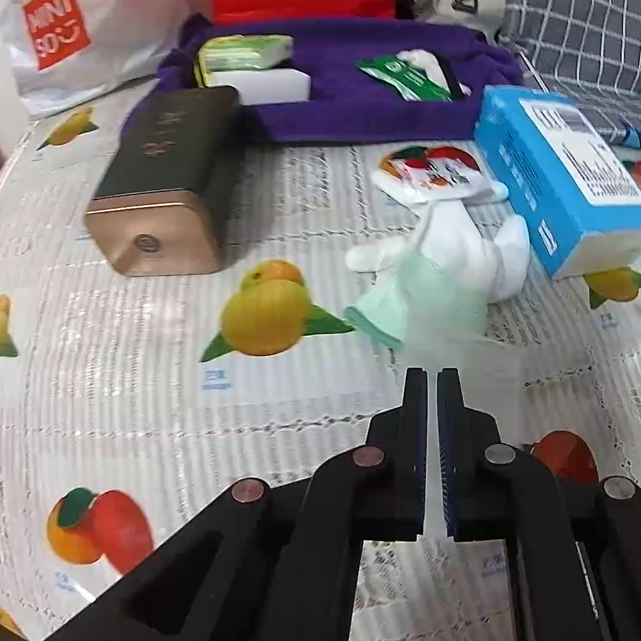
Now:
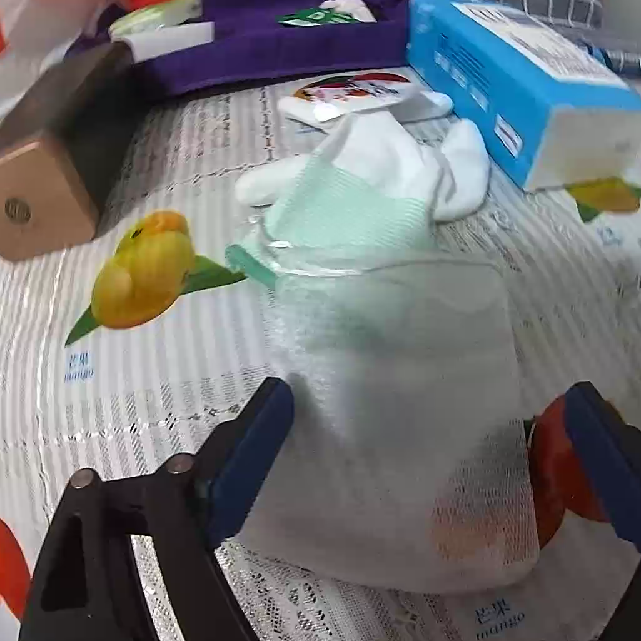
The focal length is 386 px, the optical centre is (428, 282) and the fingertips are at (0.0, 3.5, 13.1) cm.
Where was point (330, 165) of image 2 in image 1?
[420, 253]
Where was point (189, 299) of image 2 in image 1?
[311, 339]
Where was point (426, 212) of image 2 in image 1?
[484, 297]
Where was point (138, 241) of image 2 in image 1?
[260, 284]
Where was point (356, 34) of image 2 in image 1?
[436, 113]
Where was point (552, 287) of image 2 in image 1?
[560, 357]
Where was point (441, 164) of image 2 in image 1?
[496, 257]
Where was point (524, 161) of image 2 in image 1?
[556, 260]
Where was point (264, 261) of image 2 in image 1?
[374, 323]
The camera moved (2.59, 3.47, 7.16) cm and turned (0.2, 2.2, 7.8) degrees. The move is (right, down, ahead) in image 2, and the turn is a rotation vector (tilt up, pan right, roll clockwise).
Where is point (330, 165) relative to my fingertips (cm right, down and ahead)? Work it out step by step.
Same point in image 1: (420, 253)
Lens distortion: too large to triangulate
Estimated depth ~ 15.5 cm
Right of the camera ~ -4.2 cm
Down from the camera ~ -5.0 cm
Offset = (right, down, depth) - fingertips = (-4.2, -5.0, 15.5) - (0.0, 3.5, 13.1) = (-4.2, -8.5, 2.4) cm
Between the fingers? no
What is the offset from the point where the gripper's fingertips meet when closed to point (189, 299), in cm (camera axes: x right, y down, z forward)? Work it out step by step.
Same point in image 1: (311, 339)
Lens distortion: too large to triangulate
Estimated depth ~ 12.9 cm
Right of the camera ~ -9.3 cm
Down from the camera ~ 0.7 cm
Offset = (right, down, depth) - fingertips = (-9.3, 0.7, 12.9) - (0.0, 3.5, 13.1) = (-9.3, -2.8, -0.2) cm
Between the fingers? no
